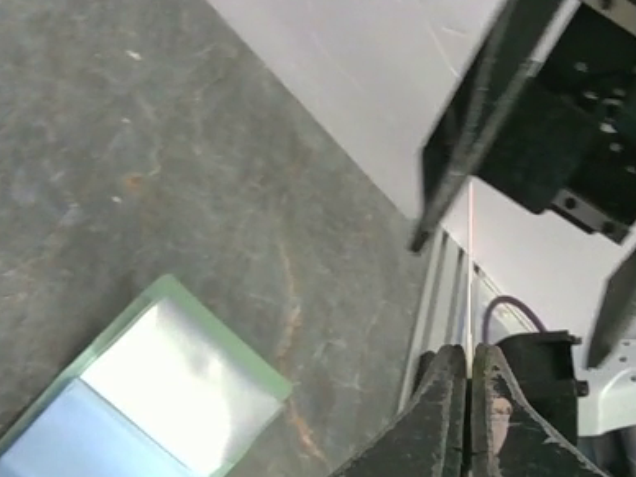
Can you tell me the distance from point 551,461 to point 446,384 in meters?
0.033

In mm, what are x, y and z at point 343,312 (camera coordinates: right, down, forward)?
(23, 62, 606)

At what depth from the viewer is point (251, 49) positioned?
718mm

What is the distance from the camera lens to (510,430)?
3.55 inches

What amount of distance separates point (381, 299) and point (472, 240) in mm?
222

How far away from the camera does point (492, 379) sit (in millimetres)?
112

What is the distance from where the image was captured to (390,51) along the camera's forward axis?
0.724 m

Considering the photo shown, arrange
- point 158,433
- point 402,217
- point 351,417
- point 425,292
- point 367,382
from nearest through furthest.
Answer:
point 158,433, point 351,417, point 367,382, point 425,292, point 402,217

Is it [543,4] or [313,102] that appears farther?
[313,102]

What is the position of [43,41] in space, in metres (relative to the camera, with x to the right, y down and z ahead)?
(-0.175, -0.129, 0.523)

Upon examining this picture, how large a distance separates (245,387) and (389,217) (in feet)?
1.172

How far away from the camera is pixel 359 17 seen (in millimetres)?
712

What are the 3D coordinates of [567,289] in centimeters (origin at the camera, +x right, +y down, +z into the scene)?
(30.5, 6.2, 83.0)

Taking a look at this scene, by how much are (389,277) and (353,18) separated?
10.14 inches

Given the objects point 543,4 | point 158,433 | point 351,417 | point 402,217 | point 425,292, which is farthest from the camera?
point 402,217

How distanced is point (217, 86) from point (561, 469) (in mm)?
597

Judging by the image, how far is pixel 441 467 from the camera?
8.0 centimetres

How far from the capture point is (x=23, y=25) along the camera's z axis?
51.9 centimetres

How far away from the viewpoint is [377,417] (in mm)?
568

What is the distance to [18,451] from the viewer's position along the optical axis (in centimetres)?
36.1

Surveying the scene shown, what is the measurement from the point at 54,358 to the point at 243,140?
0.279 m

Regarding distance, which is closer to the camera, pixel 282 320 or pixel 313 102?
pixel 282 320

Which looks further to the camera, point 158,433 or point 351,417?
point 351,417
